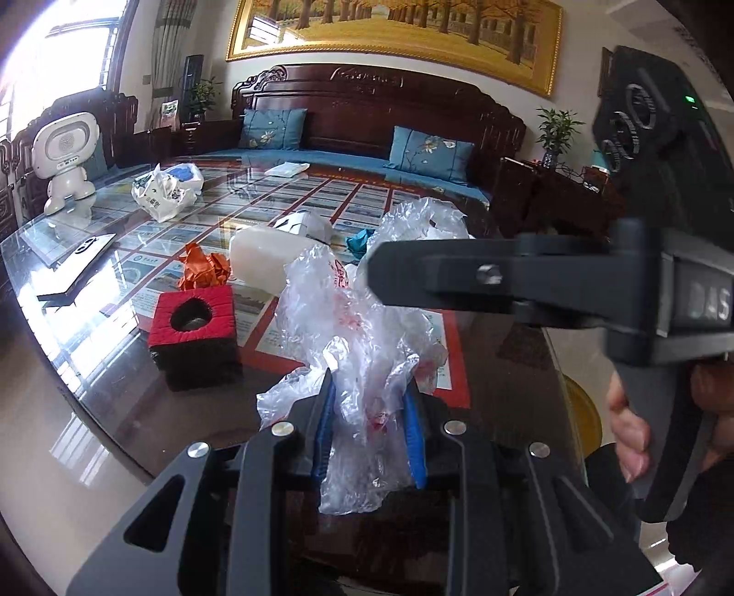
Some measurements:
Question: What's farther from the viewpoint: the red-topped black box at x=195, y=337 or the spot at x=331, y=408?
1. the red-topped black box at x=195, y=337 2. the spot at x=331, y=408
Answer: 1

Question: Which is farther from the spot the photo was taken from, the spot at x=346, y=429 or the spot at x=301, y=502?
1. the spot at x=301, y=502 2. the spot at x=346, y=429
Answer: 1

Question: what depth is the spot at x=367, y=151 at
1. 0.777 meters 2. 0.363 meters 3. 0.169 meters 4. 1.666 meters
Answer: 4

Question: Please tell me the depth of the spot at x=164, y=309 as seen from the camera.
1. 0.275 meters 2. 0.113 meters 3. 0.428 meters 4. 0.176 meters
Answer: 4

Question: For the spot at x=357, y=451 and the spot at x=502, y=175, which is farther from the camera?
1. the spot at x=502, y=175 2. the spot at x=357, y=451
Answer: 1

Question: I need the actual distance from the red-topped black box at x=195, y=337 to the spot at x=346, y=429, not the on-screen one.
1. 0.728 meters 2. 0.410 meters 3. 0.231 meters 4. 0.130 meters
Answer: 4

